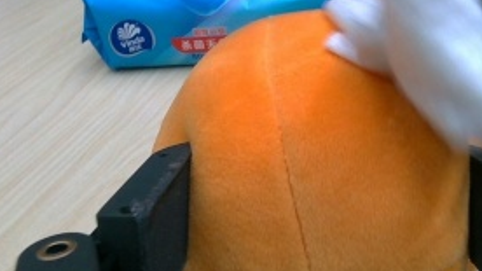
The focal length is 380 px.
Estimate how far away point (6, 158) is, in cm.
25.0
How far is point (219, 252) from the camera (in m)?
0.079
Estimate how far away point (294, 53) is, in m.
0.098
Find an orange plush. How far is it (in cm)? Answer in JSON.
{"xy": [327, 268], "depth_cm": 7.6}
